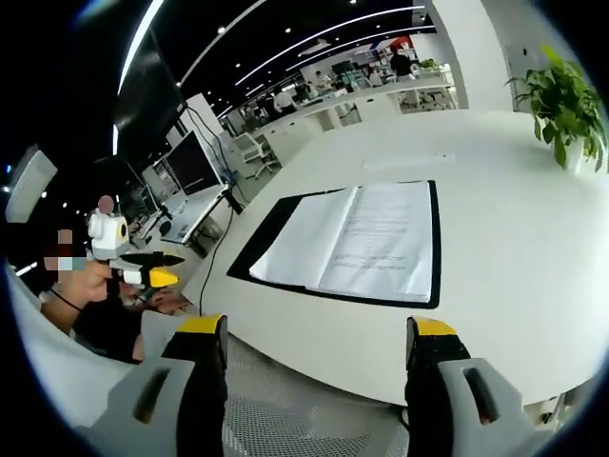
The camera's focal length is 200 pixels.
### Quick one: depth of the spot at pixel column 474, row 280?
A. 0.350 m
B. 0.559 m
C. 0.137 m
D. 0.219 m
D.

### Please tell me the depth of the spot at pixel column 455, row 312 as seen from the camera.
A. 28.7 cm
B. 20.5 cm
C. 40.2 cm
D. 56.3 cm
B.

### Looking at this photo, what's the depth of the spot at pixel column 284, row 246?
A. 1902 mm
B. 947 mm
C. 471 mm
C.

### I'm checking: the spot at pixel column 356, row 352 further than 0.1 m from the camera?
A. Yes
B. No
A.

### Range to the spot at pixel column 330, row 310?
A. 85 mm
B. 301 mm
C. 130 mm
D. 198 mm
B.

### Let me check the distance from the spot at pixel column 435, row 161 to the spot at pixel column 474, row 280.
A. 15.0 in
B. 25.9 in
A.

